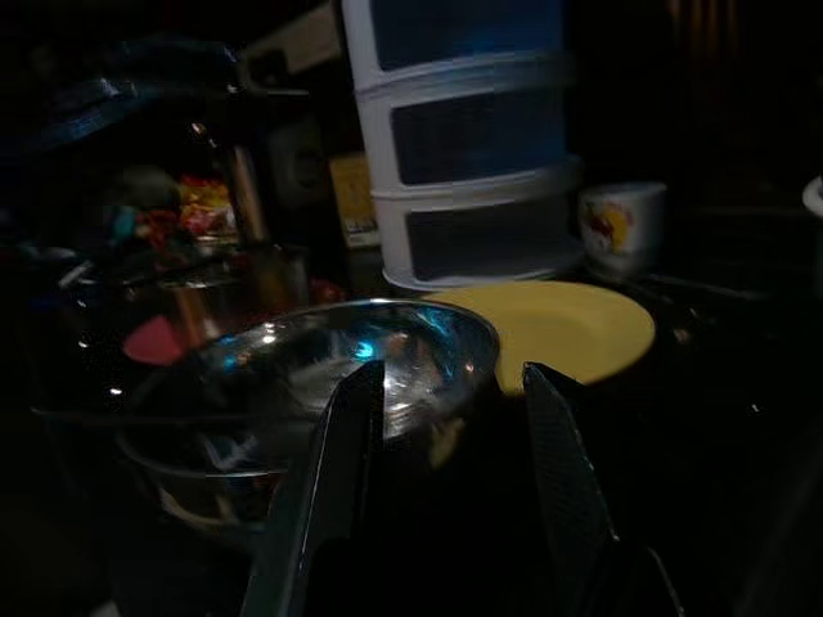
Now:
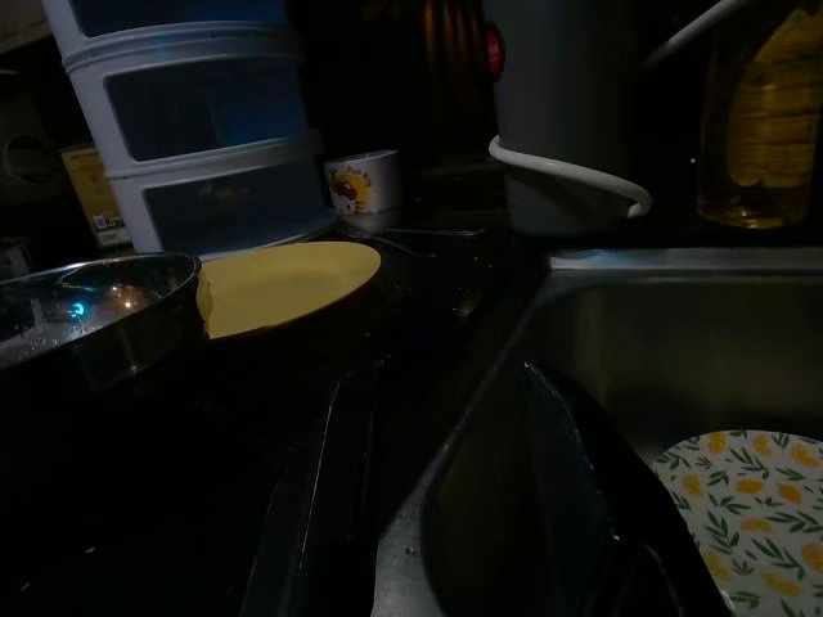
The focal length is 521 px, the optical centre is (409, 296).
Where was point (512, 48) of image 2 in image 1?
out of view
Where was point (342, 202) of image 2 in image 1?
[594, 236]
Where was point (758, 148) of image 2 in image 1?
out of view
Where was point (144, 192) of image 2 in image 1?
[407, 215]
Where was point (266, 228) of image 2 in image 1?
[511, 256]
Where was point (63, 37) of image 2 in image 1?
[359, 70]
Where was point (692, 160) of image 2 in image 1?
out of view
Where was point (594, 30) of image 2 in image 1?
out of view
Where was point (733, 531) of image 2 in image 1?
out of view
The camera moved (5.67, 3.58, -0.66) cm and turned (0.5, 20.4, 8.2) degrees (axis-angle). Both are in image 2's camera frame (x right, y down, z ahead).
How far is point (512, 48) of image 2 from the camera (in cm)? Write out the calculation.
Same point in image 1: out of view, so can't triangulate
Depth by eye ≈ 40.2 cm
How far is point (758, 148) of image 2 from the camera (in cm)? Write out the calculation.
Same point in image 1: out of view, so can't triangulate
Depth by eye ≈ 38.5 cm
